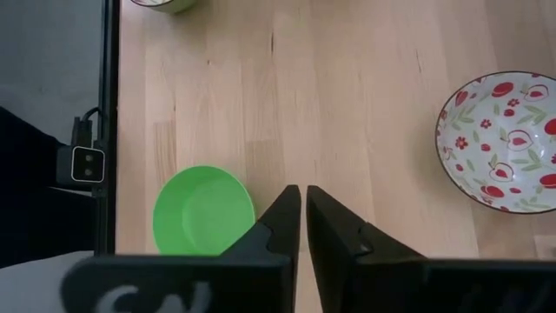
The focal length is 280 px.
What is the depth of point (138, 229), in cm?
36.7
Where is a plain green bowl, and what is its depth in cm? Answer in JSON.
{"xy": [203, 216], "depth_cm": 34.4}
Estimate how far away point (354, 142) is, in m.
0.32
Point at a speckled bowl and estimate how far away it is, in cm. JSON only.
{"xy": [497, 117], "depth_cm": 27.6}
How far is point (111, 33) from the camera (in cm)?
41.5
